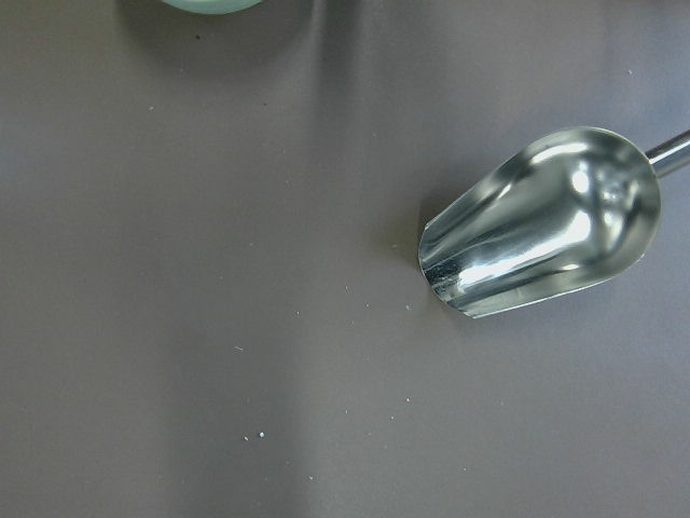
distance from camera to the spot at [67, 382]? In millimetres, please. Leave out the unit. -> 339
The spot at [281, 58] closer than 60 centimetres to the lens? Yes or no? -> Yes
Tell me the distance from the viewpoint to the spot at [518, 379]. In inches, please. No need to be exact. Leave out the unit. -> 14
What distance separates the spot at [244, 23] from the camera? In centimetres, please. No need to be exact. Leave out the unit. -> 34
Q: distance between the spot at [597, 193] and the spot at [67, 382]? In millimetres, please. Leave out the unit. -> 373
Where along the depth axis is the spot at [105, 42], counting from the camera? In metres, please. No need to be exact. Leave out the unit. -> 0.34
